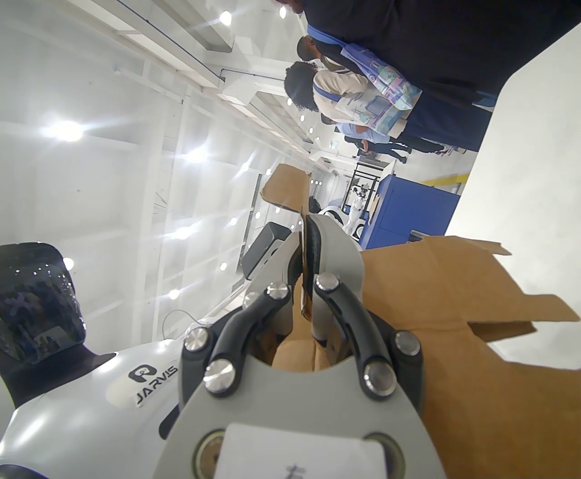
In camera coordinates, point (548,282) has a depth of 29.3 centimeters.
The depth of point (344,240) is 10.3 centimeters.
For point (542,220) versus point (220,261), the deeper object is point (220,261).
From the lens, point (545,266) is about 30.7 centimeters away.
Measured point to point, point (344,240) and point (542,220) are 43.6 centimeters apart.
